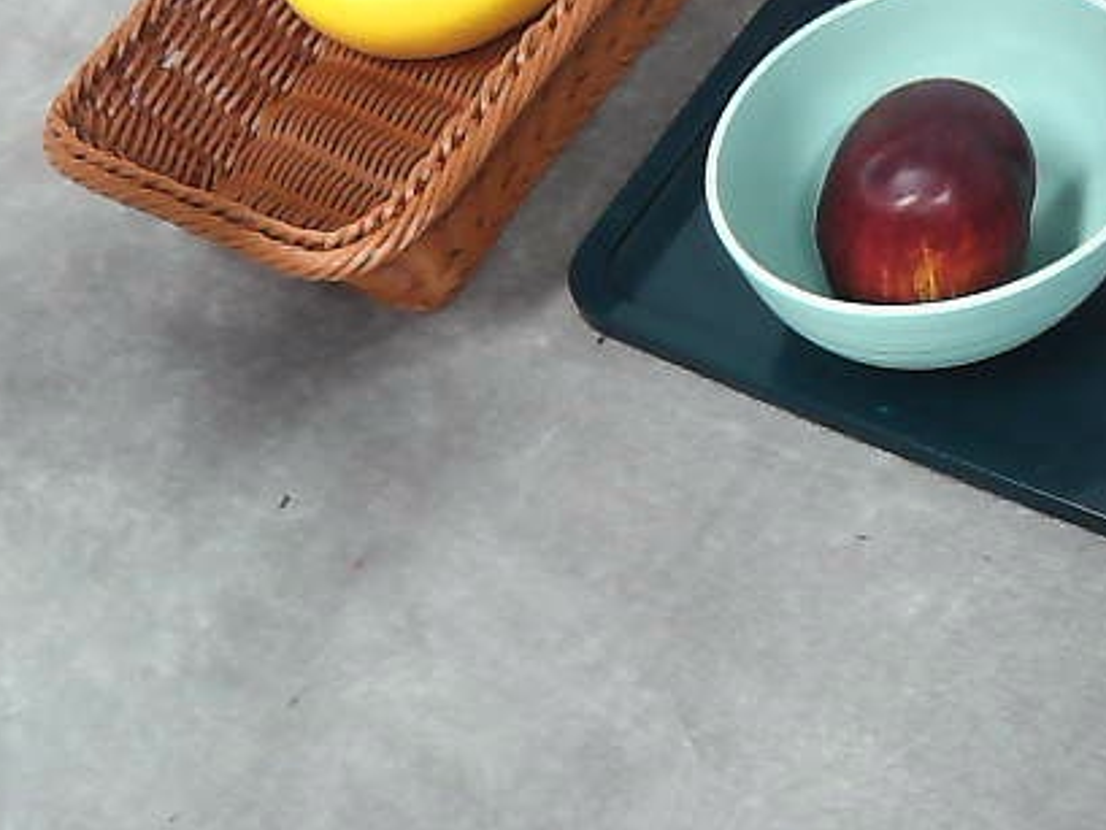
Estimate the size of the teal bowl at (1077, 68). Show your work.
Actual size: about 12.1 cm
Opposite edges: (782, 320), (1102, 1)
Apparent size = sqrt((1102 - 782)^2 + (320 - 1)^2) = 452 px
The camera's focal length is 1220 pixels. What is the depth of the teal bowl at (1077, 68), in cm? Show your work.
Distance = focal length * actual size / apparent size = 1220 * 12.1 / 452 = 32.7 cm
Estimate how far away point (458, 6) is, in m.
0.45
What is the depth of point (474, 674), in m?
0.36
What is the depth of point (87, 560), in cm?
43.9
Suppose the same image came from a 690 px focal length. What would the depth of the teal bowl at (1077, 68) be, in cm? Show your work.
Distance = focal length * actual size / apparent size = 690 * 12.1 / 452 = 18.5 cm
